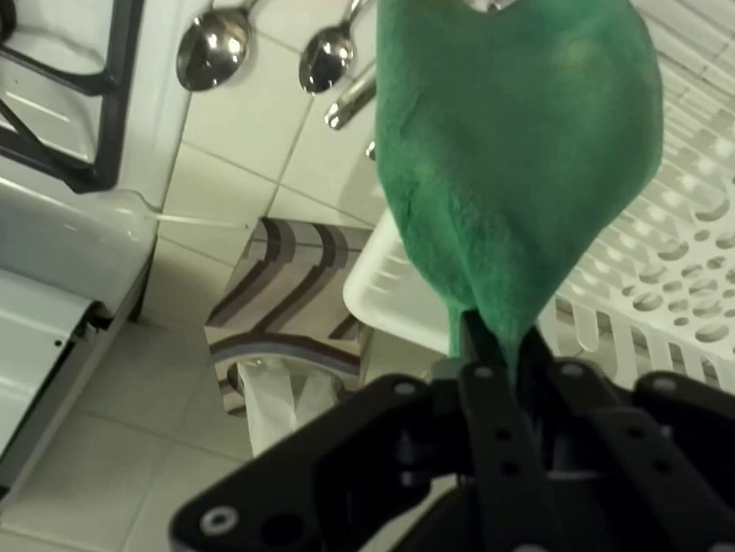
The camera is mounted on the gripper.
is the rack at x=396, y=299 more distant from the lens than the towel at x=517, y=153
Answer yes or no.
yes
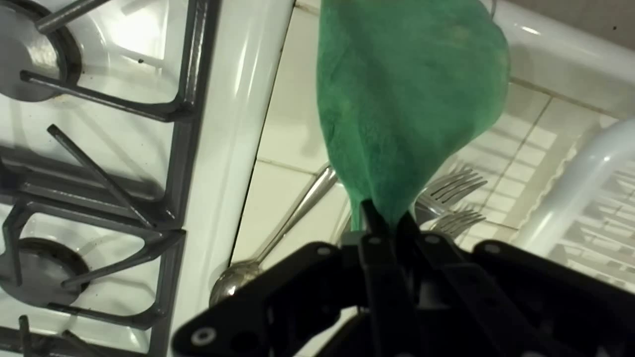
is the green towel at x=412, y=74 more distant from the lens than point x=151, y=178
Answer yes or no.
no
